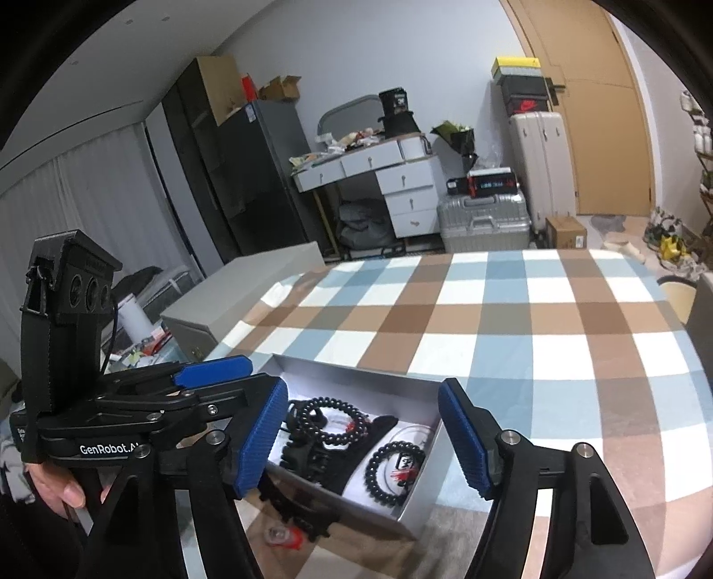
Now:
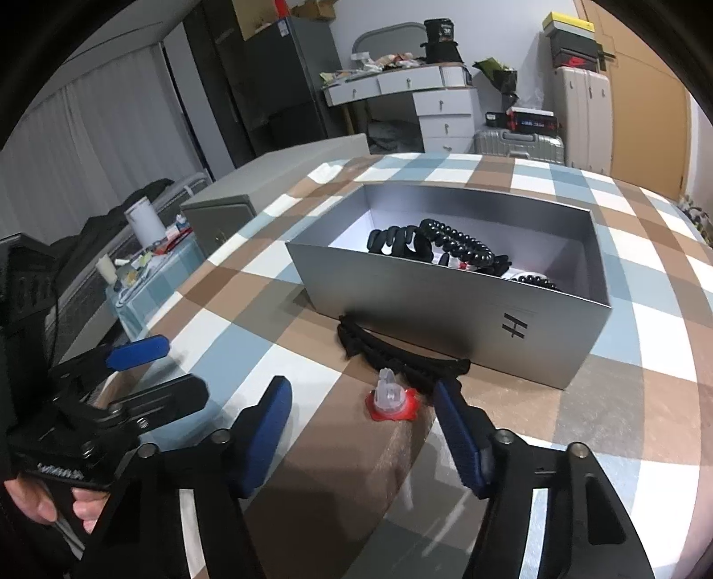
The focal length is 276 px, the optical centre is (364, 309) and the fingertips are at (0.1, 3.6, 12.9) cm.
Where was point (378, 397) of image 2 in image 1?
[271, 535]
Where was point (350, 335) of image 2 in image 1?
[264, 485]
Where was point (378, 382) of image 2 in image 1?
[277, 521]
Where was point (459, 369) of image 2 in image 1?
[331, 521]
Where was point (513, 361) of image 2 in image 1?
[371, 522]
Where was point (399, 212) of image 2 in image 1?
[306, 377]
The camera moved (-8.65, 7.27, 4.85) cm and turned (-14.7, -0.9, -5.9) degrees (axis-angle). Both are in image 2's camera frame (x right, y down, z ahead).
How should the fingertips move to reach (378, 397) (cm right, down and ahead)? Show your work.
In image 1: (271, 535)
Lens distortion: too large to triangulate
Depth ≈ 13.0 cm
Right of the camera ≈ 0.7 cm
Down from the camera ≈ 4.3 cm
Offset = (right, down, depth) − fingertips = (0.7, 4.3, 13.0) − (0.1, 3.6, 12.9) = (0.6, 0.7, 0.1) cm
If I closed now, would that point be between the fingertips? yes
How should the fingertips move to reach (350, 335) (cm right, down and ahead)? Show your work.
In image 1: (264, 485)
Lens distortion: too large to triangulate
Depth ≈ 17.3 cm
Right of the camera = (x − centre x) × depth / focal length = (350 − 364) × 17.3 / 276 = -0.9 cm
Down from the camera = (y − centre y) × depth / focal length = (335 − 309) × 17.3 / 276 = 1.6 cm
Offset = (right, down, depth) − fingertips = (-0.9, 1.6, 17.3) − (0.1, 3.6, 12.9) = (-1.0, -2.0, 4.4) cm
If I closed now, would that point be between the fingertips? no
